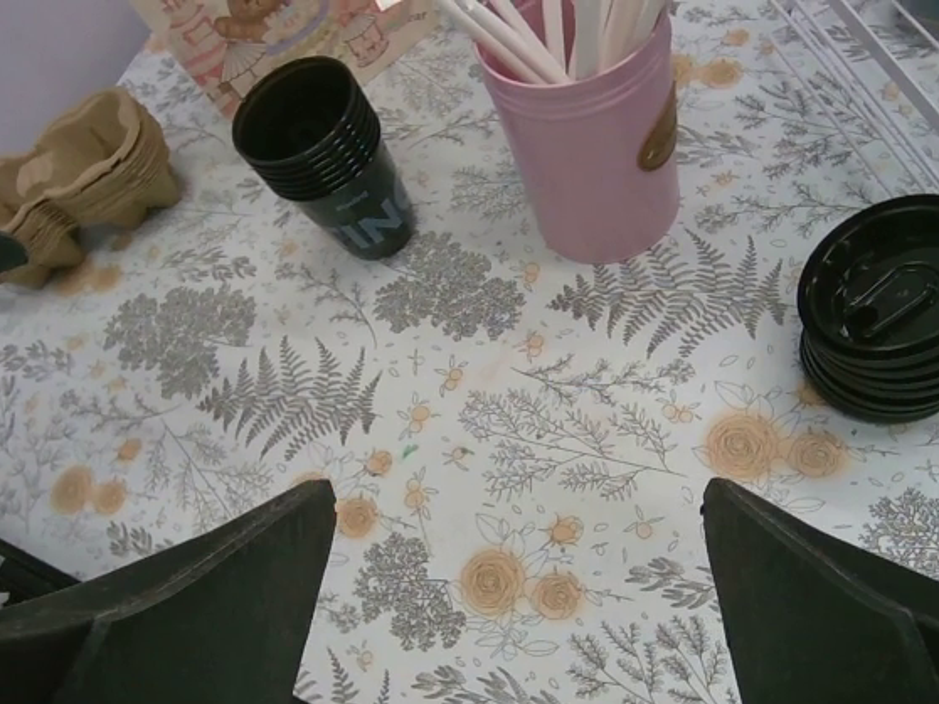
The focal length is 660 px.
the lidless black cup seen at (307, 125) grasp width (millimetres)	78
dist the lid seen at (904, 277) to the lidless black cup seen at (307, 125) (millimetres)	396
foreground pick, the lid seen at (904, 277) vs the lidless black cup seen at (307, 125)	lid
